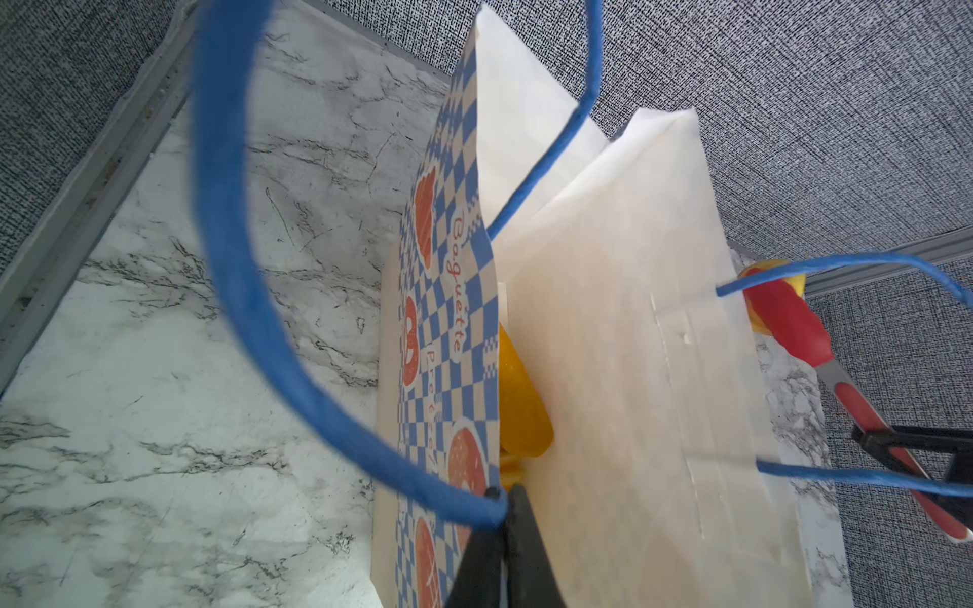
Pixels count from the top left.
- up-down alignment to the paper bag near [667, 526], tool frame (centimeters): down: 7
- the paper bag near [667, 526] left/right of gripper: right
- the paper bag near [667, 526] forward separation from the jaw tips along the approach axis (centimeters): 4
